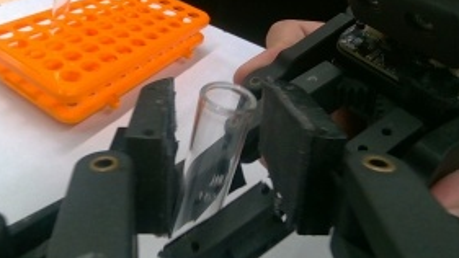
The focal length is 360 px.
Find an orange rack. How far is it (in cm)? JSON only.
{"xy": [74, 57], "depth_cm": 32.8}
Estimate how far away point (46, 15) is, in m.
0.37
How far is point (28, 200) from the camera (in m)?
0.26
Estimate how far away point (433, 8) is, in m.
0.09
